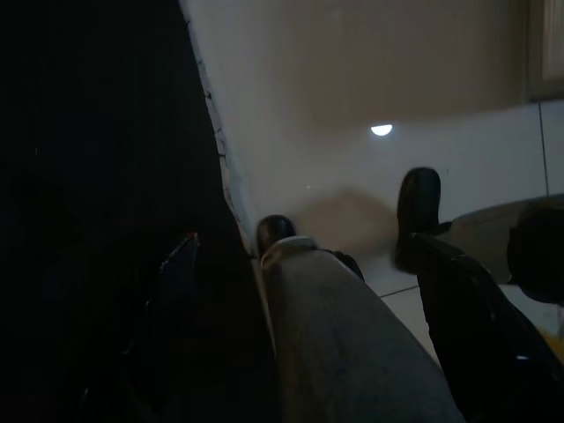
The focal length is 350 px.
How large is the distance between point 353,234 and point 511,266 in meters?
0.288

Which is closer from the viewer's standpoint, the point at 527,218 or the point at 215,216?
the point at 527,218

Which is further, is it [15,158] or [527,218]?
[15,158]

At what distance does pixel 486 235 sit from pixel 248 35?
423 mm

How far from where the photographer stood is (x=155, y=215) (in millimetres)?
559

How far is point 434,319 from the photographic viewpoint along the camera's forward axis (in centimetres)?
9.5

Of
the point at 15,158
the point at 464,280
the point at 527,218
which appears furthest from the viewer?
the point at 15,158

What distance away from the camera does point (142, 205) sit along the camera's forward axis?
0.554m

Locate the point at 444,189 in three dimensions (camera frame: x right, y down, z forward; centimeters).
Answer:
(26.9, -3.9, 61.1)

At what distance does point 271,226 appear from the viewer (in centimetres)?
57.8

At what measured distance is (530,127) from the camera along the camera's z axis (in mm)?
608

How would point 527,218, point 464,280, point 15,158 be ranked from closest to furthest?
point 464,280, point 527,218, point 15,158

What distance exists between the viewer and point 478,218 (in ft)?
1.253

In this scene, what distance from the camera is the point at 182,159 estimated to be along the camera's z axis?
1.813 ft

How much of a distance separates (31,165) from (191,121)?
0.817ft

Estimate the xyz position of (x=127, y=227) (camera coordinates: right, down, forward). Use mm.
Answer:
(-252, 23, 556)

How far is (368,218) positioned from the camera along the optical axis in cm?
60.7

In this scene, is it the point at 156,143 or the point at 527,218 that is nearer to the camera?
the point at 527,218

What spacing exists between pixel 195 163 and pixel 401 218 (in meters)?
0.359

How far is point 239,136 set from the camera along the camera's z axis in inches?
21.98

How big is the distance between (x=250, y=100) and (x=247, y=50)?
7.2 cm

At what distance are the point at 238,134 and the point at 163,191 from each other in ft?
0.485

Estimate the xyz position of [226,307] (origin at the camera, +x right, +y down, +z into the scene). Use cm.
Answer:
(-10.3, 16.0, 59.7)
